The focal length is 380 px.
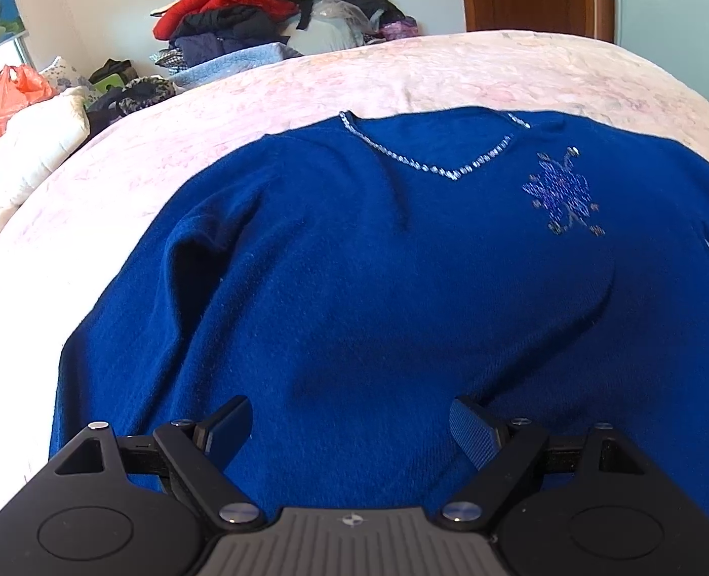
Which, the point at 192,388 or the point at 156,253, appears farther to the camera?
the point at 156,253

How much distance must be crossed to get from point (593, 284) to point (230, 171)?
1.051 ft

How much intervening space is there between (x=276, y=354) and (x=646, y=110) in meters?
0.513

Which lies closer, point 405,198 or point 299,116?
point 405,198

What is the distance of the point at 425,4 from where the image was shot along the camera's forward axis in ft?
6.015

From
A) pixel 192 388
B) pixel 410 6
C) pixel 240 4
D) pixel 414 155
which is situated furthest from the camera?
pixel 410 6

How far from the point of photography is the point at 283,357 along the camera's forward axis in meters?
0.201

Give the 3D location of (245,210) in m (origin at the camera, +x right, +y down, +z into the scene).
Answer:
(-0.089, -0.064, 0.299)

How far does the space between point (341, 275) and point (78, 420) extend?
0.205 metres

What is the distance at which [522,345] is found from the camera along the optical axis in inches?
6.93

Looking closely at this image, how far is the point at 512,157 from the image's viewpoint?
29.5cm

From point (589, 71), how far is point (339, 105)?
399 mm

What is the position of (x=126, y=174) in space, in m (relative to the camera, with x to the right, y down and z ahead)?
(-0.310, -0.160, 0.438)

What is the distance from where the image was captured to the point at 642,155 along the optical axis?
27.1 centimetres

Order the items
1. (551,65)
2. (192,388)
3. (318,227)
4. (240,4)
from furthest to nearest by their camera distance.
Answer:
(240,4)
(551,65)
(318,227)
(192,388)

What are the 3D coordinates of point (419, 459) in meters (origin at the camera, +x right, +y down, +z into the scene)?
(0.028, 0.075, 0.153)

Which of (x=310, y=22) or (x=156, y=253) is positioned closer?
(x=156, y=253)

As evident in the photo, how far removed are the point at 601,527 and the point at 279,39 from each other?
2015 millimetres

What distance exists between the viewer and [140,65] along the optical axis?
2.086m

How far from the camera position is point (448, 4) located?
5.989 ft

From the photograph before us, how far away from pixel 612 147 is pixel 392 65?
1.225 feet

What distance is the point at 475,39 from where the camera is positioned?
59.0cm

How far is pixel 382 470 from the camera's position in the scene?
0.152 meters
